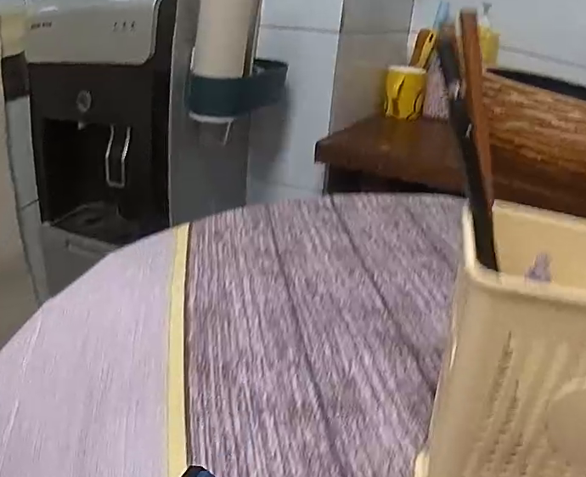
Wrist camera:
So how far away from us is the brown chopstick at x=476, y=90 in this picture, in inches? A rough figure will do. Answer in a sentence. The brown chopstick at x=476, y=90 is at a depth of 8 inches.
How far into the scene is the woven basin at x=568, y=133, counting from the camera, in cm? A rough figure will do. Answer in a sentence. The woven basin at x=568, y=133 lies at roughly 69 centimetres from the camera.
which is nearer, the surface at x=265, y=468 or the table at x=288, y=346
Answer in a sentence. Of the surface at x=265, y=468 and the table at x=288, y=346, nearest the camera position is the surface at x=265, y=468.
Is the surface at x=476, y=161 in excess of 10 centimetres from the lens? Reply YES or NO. YES
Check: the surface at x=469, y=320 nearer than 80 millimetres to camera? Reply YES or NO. NO
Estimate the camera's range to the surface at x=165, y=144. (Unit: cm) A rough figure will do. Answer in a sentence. From the lens, the surface at x=165, y=144 is about 77 centimetres away.
